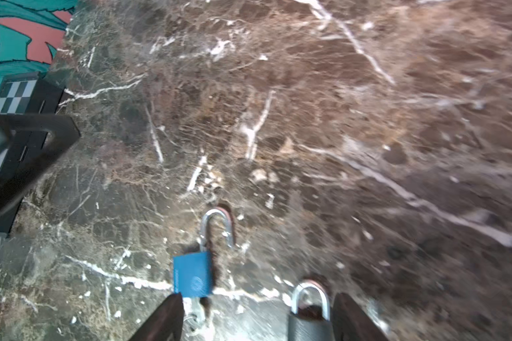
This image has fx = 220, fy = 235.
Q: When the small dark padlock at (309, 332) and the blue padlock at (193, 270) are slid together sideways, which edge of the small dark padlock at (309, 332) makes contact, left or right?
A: left
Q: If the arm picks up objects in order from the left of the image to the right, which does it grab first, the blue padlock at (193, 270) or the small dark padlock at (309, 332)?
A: the blue padlock
